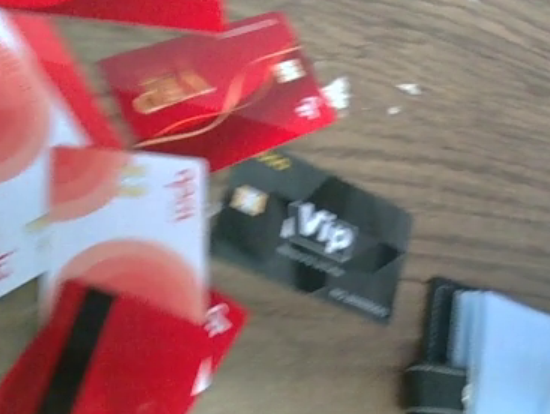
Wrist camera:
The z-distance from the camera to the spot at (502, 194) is 289 mm.
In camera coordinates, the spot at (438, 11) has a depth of 301 mm.
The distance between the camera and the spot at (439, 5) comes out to 303 mm.
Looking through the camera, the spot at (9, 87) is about 208 mm away.
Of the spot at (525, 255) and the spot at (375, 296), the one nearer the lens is the spot at (375, 296).
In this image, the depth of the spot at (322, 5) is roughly 272 mm.
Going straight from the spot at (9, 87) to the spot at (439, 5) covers 208 mm.
